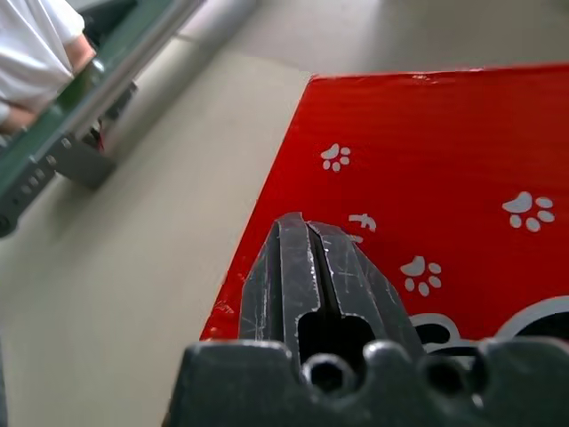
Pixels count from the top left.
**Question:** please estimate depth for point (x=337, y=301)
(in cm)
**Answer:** 6.6 centimetres.

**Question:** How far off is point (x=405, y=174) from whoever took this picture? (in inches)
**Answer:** 4.8 inches.

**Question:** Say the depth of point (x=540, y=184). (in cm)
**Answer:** 10.3 centimetres.

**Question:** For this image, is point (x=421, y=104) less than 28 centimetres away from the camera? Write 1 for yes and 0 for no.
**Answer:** 1

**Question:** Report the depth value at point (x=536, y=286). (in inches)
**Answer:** 3.6 inches.

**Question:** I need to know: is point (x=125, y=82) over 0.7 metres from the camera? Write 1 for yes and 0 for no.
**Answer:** 0

